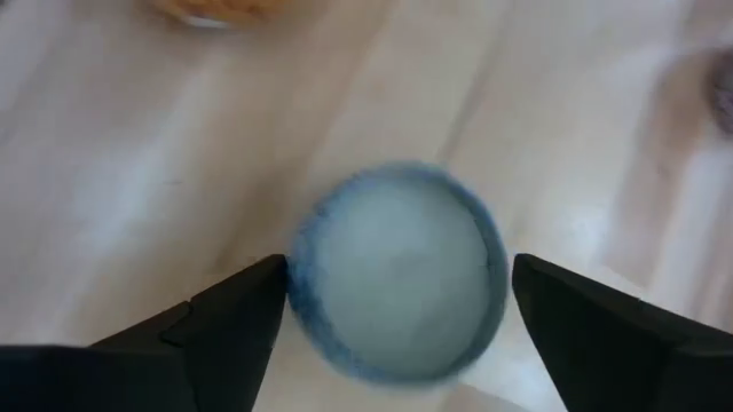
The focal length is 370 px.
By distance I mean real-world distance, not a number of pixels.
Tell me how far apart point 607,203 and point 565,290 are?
0.12 metres

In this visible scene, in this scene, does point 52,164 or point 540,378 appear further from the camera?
point 540,378

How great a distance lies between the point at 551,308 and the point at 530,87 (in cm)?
11.1

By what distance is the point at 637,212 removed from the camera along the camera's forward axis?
181 millimetres

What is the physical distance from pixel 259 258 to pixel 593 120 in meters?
0.16

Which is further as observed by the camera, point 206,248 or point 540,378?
point 540,378

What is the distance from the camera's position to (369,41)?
140 millimetres

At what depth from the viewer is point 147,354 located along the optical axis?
0.167ft

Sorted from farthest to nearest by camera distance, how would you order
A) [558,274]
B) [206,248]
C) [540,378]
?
[540,378]
[206,248]
[558,274]

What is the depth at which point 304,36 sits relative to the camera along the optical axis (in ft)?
0.44

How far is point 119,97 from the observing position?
0.11m

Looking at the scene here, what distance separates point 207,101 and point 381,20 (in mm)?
72

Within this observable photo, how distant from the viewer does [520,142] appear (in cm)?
16.0

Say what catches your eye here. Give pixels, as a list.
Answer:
- blue-rimmed tealight [394, 280]

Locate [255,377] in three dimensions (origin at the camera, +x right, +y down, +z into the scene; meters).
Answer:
(-0.026, 0.039, 0.086)

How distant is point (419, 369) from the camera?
0.274 feet

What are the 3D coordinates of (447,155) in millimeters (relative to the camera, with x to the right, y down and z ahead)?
(31, -22, 148)

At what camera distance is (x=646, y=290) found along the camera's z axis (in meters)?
0.18
